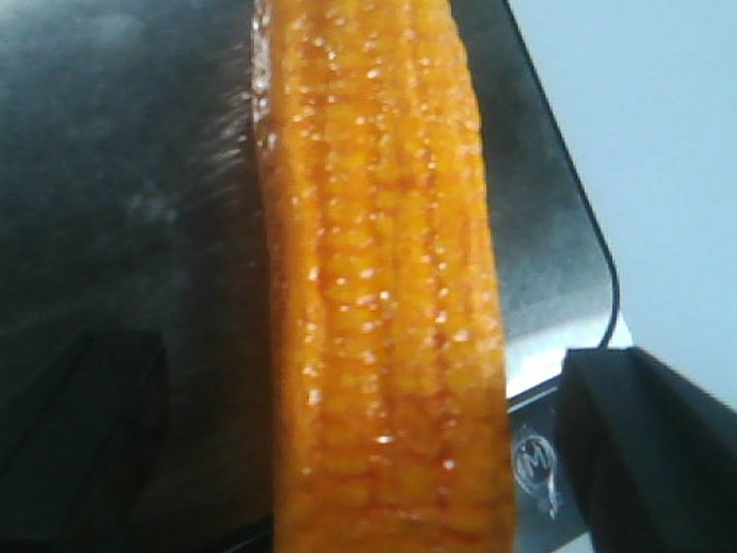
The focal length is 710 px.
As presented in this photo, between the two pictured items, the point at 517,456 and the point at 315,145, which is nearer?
the point at 315,145

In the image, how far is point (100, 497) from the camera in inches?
3.31

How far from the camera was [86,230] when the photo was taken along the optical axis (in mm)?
136

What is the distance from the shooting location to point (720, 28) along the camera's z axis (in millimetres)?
240

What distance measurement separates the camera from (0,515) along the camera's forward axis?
0.241 feet

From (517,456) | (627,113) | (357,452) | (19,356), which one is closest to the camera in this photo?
(357,452)

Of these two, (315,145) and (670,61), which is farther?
(670,61)

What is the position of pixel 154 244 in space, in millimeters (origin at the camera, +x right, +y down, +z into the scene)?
(-42, -6, 140)

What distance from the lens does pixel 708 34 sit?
0.238 meters

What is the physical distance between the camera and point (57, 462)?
0.081 metres

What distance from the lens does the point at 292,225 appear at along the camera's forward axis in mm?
114

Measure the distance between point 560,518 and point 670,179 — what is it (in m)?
0.114

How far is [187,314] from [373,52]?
0.203 ft

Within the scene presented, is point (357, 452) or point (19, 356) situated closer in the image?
point (357, 452)

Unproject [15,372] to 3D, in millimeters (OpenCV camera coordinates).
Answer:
(-63, 17, 131)

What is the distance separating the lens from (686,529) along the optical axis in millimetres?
76

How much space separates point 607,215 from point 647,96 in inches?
1.75

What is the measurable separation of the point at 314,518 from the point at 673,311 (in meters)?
0.155

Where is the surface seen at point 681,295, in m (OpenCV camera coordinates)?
(0.097, 0.006, 0.223)

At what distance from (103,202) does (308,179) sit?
0.048 m

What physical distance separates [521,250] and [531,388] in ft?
0.102

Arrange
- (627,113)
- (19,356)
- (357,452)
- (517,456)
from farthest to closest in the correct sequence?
(627,113)
(517,456)
(19,356)
(357,452)

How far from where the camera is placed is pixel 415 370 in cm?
11.1
